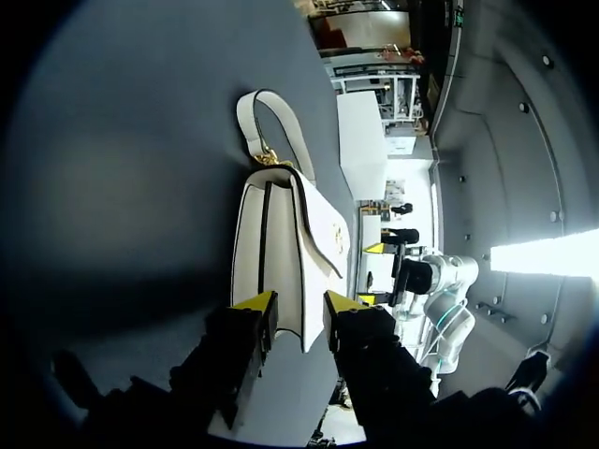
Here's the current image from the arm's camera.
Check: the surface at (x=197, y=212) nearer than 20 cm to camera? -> Yes
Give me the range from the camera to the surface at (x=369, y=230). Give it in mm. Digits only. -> 1604
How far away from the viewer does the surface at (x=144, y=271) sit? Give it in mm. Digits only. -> 78
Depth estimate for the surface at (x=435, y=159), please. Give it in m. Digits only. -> 4.154
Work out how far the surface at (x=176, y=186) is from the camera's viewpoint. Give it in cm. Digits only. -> 10.0
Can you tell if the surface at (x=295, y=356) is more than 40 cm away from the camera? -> No
